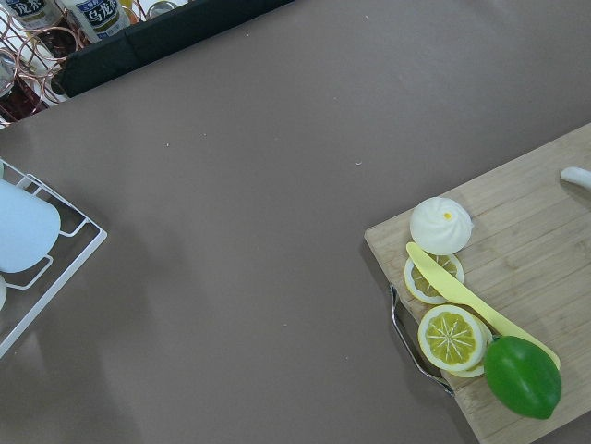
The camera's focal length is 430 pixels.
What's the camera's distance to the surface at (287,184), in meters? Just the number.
0.496
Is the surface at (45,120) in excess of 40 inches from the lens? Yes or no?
No
